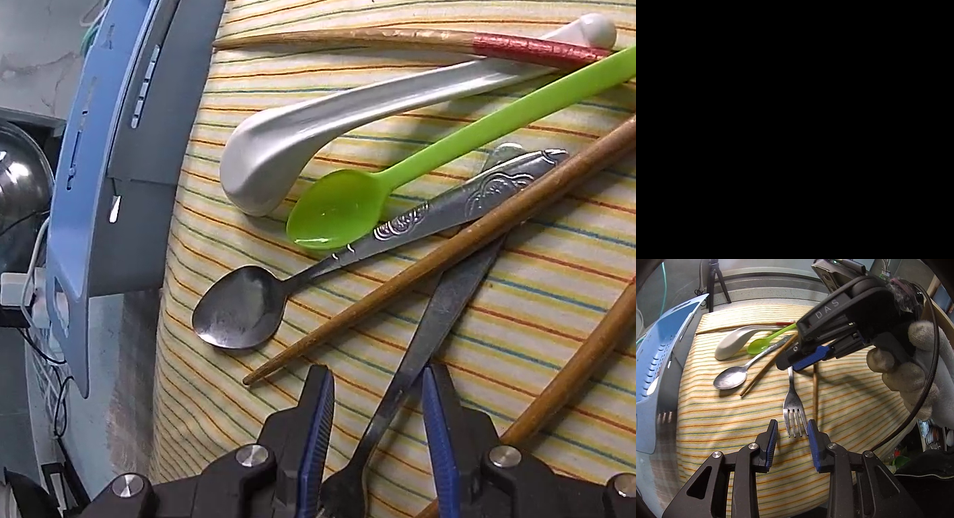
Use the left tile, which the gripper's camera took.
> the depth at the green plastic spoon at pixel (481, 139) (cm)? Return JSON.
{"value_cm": 10.1}
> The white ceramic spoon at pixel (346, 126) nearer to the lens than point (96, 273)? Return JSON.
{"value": true}
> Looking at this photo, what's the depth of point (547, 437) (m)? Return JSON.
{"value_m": 0.091}
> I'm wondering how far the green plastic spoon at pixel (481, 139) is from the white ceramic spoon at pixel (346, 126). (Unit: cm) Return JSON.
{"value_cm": 4.2}
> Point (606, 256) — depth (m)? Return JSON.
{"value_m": 0.085}
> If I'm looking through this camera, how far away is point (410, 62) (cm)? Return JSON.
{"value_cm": 13.0}
